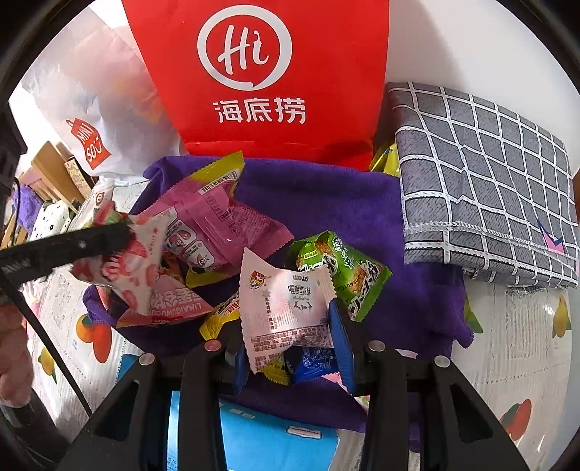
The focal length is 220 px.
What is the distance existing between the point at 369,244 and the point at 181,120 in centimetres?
24.4

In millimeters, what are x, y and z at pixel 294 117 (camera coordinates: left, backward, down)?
(0, -177, -116)

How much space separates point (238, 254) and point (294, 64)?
158 millimetres

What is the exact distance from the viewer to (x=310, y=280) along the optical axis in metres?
0.112

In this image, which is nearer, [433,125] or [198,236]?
[198,236]

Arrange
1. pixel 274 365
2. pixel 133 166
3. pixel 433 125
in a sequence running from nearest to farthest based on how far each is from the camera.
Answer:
pixel 274 365 < pixel 433 125 < pixel 133 166

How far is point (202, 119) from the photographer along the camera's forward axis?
0.198 meters

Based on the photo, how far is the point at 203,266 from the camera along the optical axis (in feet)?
0.529

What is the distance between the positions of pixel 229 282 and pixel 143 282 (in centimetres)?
8.2

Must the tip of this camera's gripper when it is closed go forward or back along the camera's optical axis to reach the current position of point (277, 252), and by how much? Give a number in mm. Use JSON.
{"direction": "forward", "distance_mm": 71}

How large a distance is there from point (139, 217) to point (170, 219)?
0.083 feet

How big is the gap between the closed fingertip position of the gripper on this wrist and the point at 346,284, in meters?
0.036

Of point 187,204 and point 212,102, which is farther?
point 212,102

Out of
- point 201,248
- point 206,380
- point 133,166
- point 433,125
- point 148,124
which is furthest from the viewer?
point 133,166

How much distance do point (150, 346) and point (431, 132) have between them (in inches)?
12.66

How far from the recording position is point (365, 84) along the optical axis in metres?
0.135

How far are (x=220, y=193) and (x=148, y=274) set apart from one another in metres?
0.077

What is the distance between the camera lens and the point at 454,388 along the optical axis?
1.95 inches

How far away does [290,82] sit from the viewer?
14.6 centimetres

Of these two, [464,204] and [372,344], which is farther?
[464,204]

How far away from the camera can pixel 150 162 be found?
24.8 cm

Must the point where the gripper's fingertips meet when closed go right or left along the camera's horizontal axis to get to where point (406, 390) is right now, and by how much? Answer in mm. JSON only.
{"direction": "right", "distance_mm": 34}

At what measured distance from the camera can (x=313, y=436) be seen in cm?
8.7

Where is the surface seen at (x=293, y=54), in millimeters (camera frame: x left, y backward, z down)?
(1, -122, -145)

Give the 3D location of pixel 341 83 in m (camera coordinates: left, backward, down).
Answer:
(-0.037, -0.138, -0.128)

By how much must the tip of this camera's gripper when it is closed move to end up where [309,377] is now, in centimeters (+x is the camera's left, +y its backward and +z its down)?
(-0.9, -0.2, 5.1)

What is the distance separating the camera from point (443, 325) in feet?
0.410
